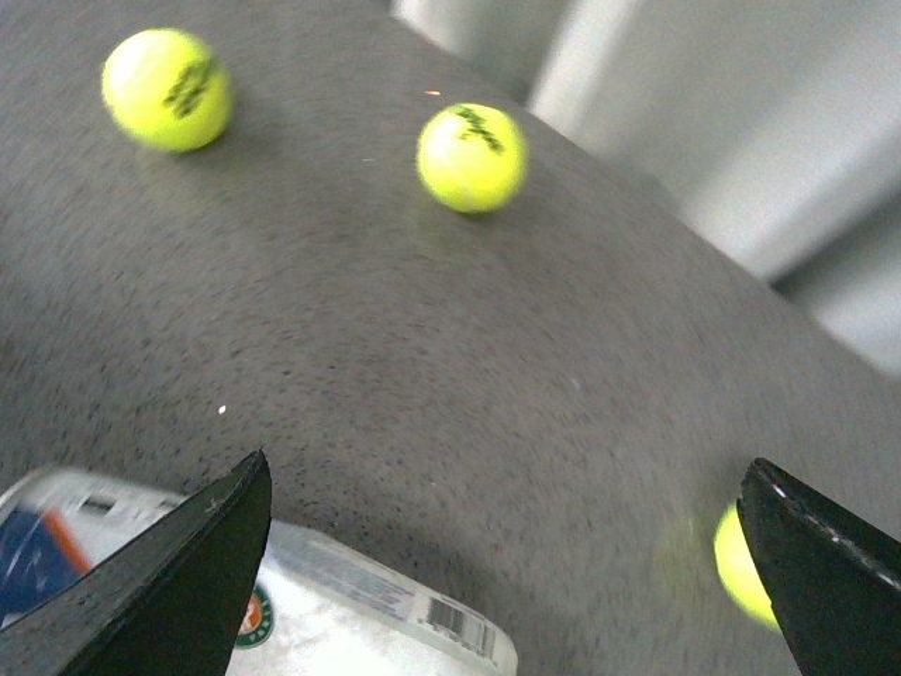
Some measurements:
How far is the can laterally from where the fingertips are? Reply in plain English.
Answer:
Probably 0.05 metres to the left.
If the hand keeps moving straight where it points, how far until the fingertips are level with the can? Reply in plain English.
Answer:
0.06 metres forward.
